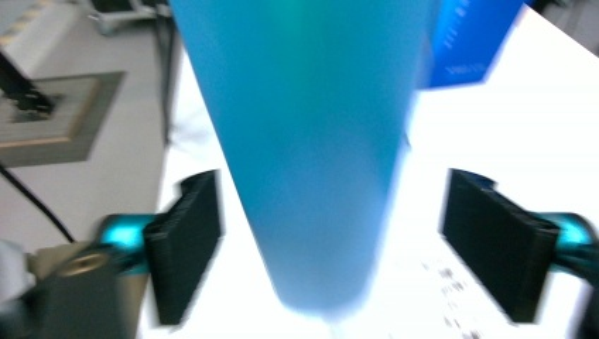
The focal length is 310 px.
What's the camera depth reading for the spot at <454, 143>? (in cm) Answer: 32.7 centimeters
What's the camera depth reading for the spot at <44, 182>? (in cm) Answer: 121.6 centimeters
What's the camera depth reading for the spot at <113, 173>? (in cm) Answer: 123.4 centimeters
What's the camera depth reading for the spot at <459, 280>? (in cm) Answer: 23.8 centimeters
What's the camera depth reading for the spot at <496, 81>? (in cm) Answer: 39.2 centimeters
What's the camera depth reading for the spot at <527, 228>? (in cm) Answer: 6.2 centimeters
